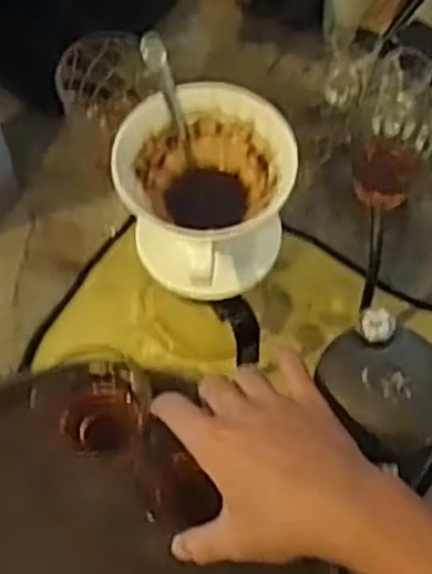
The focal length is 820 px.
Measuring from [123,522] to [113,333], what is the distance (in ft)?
0.517

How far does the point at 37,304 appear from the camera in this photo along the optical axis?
677mm

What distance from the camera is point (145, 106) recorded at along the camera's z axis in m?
0.546

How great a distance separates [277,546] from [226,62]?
1.878 ft

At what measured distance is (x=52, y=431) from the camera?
0.576 m

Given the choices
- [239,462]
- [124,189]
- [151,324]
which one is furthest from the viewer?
[151,324]

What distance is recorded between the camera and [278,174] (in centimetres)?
53.5

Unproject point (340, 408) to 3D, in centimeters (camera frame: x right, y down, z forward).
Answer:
(7.6, 7.4, 48.9)

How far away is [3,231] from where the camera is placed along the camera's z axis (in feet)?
2.338

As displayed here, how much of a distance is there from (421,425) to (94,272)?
1.032 feet

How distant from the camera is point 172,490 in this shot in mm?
569

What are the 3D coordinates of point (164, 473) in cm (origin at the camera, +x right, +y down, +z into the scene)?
(-3.6, 13.2, 57.1)

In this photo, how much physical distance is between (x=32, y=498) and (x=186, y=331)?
18.5 cm

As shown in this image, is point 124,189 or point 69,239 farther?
point 69,239

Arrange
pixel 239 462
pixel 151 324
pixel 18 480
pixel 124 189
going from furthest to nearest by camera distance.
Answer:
pixel 151 324
pixel 18 480
pixel 124 189
pixel 239 462

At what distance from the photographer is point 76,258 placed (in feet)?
2.282

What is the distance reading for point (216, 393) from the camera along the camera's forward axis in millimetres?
495

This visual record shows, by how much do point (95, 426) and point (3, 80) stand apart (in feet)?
1.125

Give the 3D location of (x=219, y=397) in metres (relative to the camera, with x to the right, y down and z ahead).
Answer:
(0.003, 0.067, 0.489)

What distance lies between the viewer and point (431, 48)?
0.791 metres

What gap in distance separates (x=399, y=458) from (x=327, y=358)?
0.252ft

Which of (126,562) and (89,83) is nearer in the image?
(126,562)
